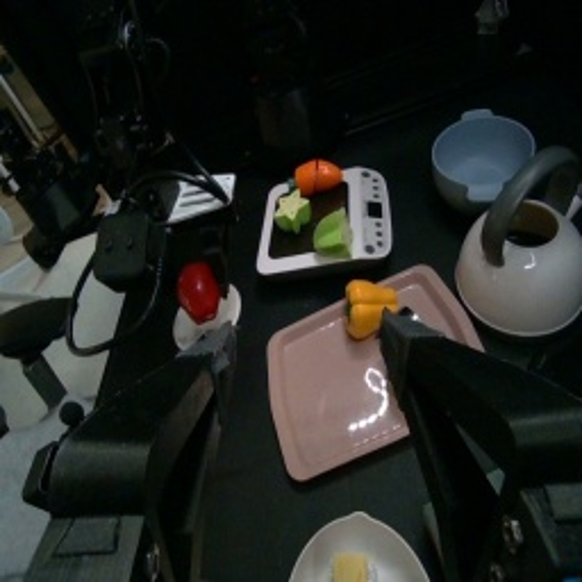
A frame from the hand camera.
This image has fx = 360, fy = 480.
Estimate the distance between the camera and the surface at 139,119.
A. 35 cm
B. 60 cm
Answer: A.
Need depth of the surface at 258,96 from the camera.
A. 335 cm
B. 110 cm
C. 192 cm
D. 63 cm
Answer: D.
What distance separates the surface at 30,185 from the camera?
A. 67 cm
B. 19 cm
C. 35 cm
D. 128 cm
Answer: C.
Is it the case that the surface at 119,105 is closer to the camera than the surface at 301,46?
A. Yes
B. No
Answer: A.
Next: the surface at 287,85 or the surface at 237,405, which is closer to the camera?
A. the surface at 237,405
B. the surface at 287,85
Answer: A.
